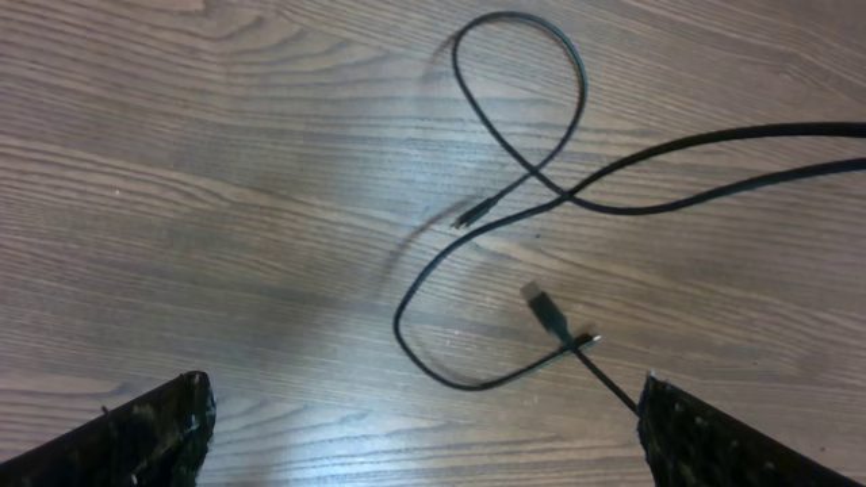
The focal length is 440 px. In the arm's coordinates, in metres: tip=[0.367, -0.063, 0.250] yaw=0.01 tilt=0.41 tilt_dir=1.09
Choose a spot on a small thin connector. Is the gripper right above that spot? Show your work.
Small thin connector: pixel (474, 215)
Spot straight below the gripper: (367, 256)
Gap right in the picture ≈ 0.085 m
Gap up in the picture ≈ 0.032 m
Picture right, in the arm's axes = (cos(yaw), sin(yaw)) = (cos(0.01), sin(0.01)) = (1.000, 0.010)
Picture up, in the arm's axes = (-sin(yaw), cos(yaw)) = (-0.010, 1.000)
Move = gap right × picture right + gap up × picture up = 0.085 × (1.000, 0.010) + 0.032 × (-0.010, 1.000) = (0.085, 0.033) m
New position = tip + move = (0.367, -0.063) + (0.085, 0.033) = (0.452, -0.030) m
Distance to move = √(0.085² + 0.033²) = 0.091 m
Lined up (within 0.02 m)? 0.091 ≥ 0.02, so no
